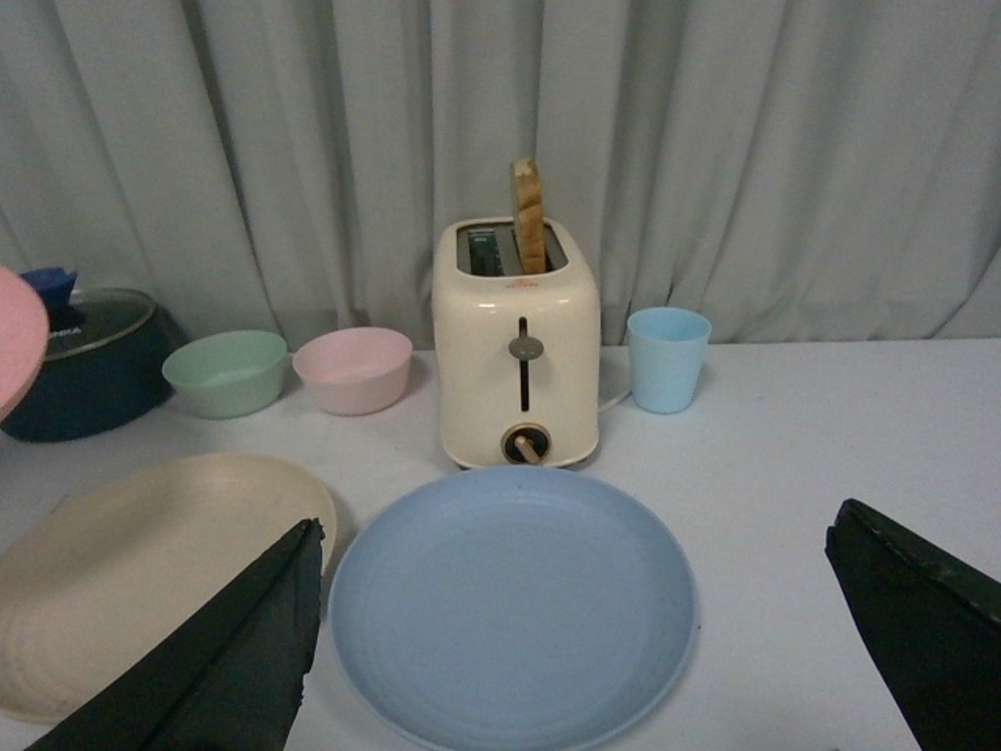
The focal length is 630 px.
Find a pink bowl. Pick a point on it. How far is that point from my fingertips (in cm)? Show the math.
Where the fingertips would meet: pixel (550, 523), depth ~ 10.0 cm
Pink bowl: pixel (363, 359), depth ~ 67.2 cm
Ahead = object depth - fingertip depth = 67.2 - 10.0 = 57.2 cm
Right of the fingertips ~ -15.6 cm
Down from the fingertips ~ -4.8 cm
Distance = sqrt(ahead**2 + right**2 + down**2) = sqrt(57.2**2 + (-15.6)**2 + (-4.8)**2) = 59.5 cm
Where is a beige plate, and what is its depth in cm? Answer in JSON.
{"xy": [119, 567], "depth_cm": 43.6}
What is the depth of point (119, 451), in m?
0.566
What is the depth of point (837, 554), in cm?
9.9
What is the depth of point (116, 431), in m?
0.597
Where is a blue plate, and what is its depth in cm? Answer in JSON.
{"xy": [512, 606], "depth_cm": 39.9}
